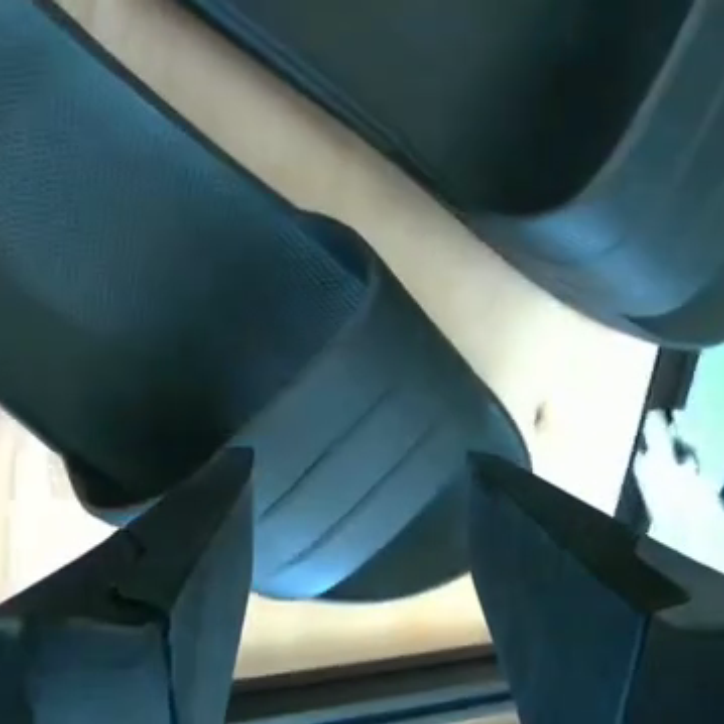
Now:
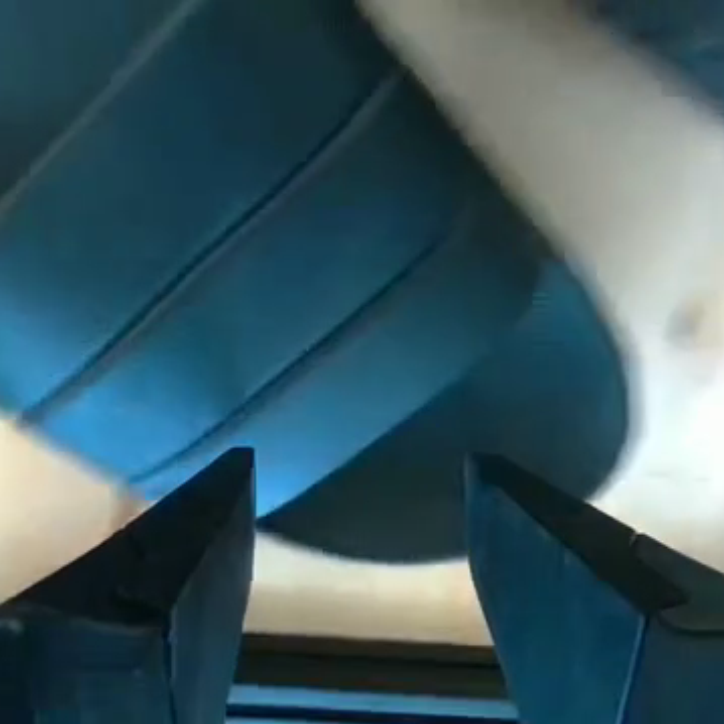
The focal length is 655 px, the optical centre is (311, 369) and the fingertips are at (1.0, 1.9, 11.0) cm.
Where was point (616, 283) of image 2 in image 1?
[501, 393]
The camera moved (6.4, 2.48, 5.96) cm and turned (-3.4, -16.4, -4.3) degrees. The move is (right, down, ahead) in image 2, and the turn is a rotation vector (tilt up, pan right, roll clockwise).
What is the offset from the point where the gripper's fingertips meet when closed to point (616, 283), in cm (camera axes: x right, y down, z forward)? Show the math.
In image 1: (501, 393)
Lens distortion: small
With the camera's turn undone = (501, 393) rotated by (3.4, 16.4, 4.3) degrees = (728, 378)
Shift in x = 728 - 616 = 112 px
Pixels from centre = 728 - 311 = 417 px
Depth = (focal length × move right - pixels from centre × move ahead) / shift = (655 × 6.4 - 417 × 5.96) / 112 = (4192 - 2485.32) / 112 = 1706.68 / 112 = 15.2 cm
Right of the camera = (x - centre x) × depth / focal length = (616 - 311) × 15.2 / 655 = 7.1 cm
Down from the camera = (y - centre y) × depth / focal length = (283 - 369) × 15.2 / 655 = -2.0 cm
Offset = (right, down, depth) - fingertips = (7.1, -2.0, 15.2) - (1.0, 1.9, 11.0) = (6.1, -3.9, 4.2) cm
Between the fingers? no
